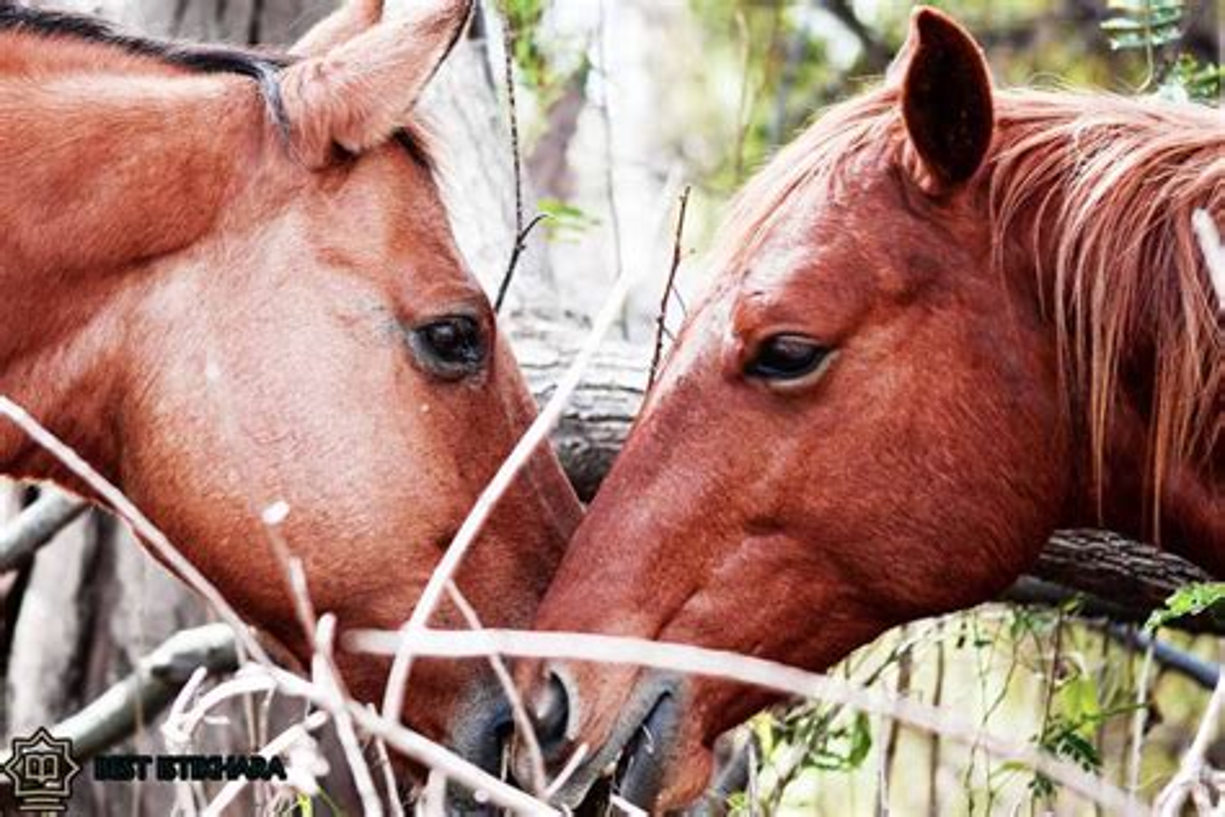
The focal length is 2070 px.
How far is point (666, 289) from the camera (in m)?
3.979
